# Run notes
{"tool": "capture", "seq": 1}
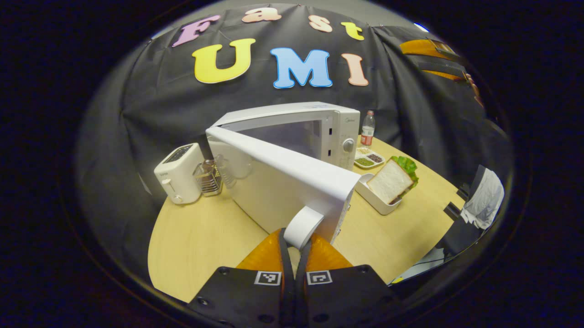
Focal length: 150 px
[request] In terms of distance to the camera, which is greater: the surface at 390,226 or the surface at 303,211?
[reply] The surface at 390,226.
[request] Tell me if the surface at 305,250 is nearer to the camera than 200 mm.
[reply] Yes.
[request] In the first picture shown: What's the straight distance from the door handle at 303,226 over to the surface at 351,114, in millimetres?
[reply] ~391 mm.
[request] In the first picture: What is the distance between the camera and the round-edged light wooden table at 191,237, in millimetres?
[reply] ~297 mm.
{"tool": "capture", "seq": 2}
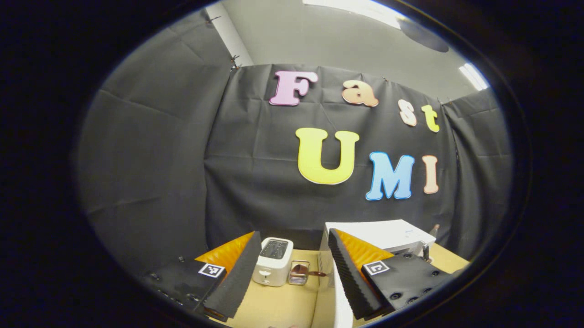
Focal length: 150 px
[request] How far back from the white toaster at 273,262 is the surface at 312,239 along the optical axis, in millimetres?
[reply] ~326 mm.
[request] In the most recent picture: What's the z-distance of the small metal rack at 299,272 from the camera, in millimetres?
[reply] ~416 mm.
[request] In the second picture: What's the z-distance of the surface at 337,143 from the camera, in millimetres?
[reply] ~770 mm.
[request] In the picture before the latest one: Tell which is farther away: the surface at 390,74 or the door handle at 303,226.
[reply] The surface at 390,74.
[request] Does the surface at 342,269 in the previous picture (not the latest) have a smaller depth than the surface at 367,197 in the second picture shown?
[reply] Yes.
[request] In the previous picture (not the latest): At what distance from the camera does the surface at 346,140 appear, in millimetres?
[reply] ~428 mm.
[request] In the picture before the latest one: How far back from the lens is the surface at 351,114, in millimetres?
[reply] ~380 mm.
